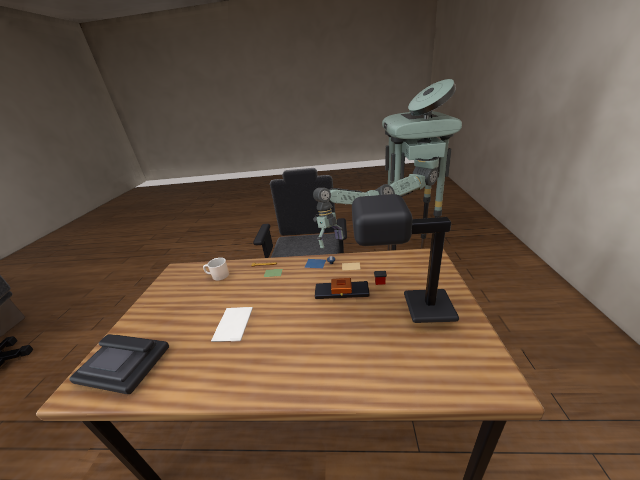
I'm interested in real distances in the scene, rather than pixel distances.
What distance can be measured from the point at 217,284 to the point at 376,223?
95.0 cm

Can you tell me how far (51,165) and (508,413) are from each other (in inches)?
237.42

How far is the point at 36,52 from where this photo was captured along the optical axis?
13.638 ft

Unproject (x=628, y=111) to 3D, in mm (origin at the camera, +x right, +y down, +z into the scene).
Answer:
(1814, -756, 1637)

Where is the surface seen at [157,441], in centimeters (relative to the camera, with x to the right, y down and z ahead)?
(-86.6, 107.4, 148.4)

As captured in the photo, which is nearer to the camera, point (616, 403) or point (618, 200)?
point (616, 403)

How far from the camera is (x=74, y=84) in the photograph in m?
4.726

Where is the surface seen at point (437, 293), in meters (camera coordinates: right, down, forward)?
(0.453, 0.206, 1.074)

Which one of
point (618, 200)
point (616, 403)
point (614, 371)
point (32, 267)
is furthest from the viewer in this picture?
point (32, 267)

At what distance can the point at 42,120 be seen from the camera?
13.713 ft

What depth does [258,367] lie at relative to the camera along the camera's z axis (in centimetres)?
95.9

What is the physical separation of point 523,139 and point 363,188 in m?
2.229

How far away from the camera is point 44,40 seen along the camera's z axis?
4.283 metres

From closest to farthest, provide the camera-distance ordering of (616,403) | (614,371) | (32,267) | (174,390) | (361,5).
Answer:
(174,390)
(616,403)
(614,371)
(32,267)
(361,5)

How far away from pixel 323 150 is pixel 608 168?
4.605 meters

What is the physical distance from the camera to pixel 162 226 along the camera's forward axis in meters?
3.982

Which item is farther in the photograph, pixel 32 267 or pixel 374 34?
pixel 374 34

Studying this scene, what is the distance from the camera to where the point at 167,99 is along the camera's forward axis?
214.84 inches

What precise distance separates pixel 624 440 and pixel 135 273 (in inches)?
149.76

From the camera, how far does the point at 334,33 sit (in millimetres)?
4796

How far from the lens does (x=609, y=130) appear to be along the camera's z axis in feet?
5.773

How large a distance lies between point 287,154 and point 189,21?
273.8 cm

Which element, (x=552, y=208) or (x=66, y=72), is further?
(x=66, y=72)
